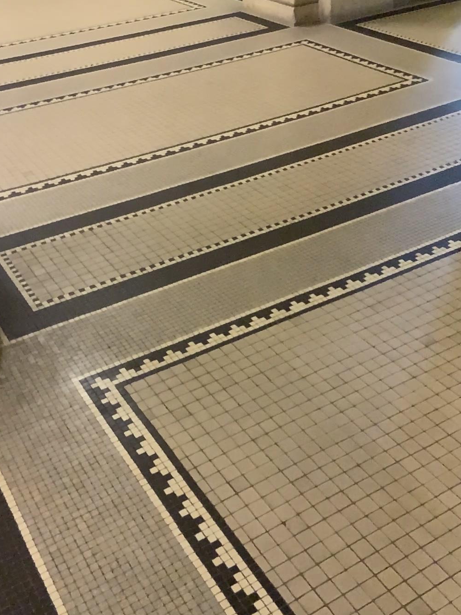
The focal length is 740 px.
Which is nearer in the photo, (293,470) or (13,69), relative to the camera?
(293,470)

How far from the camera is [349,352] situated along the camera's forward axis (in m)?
2.26

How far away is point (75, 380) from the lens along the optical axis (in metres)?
2.21

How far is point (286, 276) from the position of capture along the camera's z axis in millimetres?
2644

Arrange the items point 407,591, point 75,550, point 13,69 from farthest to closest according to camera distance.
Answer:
point 13,69
point 75,550
point 407,591

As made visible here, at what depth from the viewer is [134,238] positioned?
2931mm

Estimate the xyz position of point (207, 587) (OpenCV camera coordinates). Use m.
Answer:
(-0.05, 0.60, 1.61)

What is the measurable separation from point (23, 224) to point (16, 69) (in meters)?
2.21

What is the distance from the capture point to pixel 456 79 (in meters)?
4.31

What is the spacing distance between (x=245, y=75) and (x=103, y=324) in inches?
105

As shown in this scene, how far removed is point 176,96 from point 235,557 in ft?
10.6

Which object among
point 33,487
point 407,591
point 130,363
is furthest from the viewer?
point 130,363

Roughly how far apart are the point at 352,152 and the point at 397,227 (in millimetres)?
766

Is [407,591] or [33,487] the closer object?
[407,591]

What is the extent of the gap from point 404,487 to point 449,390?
15.6 inches

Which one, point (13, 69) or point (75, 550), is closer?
point (75, 550)

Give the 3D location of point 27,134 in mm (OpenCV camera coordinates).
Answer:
(-1086, -924, 3923)

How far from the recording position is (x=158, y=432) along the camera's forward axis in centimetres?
201

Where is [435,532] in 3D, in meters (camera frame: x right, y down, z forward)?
(0.46, 0.51, 1.70)

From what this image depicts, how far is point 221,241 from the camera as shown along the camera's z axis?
2.88m

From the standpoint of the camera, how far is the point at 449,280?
101 inches

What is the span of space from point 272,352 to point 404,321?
0.45 metres

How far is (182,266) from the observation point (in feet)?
8.97
